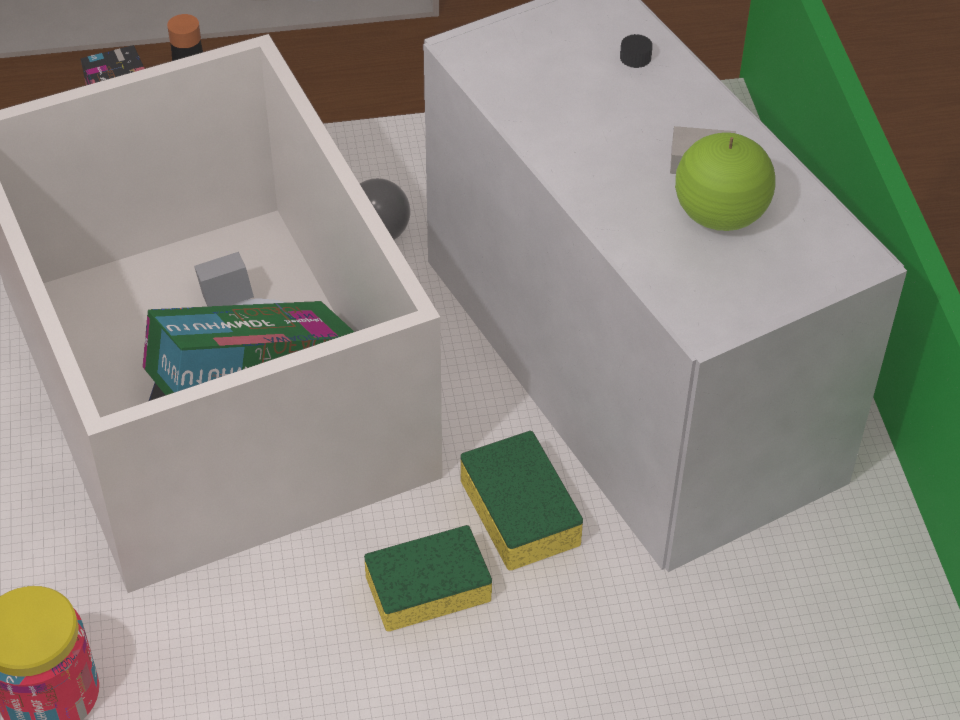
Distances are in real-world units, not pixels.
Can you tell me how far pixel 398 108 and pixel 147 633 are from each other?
178.6cm

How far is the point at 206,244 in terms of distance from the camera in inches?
72.99

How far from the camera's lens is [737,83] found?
2.028m

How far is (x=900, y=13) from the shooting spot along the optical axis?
3.385 m

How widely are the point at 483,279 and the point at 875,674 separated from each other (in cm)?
51.1

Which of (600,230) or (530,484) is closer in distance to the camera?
(600,230)

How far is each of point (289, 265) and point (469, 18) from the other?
64.21 inches

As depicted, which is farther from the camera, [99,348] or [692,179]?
[99,348]

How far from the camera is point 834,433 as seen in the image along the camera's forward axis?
158.0cm

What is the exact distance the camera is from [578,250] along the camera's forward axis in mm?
1500

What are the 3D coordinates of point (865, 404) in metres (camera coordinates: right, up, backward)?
(0.333, -0.038, -1.573)

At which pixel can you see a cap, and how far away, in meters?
(636,51), 1.603 meters

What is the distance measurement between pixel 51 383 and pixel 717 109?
2.086 feet

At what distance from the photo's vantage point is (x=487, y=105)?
1578 mm

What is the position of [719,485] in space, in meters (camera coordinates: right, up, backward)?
(0.203, -0.106, -1.537)

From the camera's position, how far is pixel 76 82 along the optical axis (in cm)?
324.0

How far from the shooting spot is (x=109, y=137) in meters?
1.721

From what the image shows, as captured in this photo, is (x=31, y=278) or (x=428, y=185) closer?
(x=31, y=278)
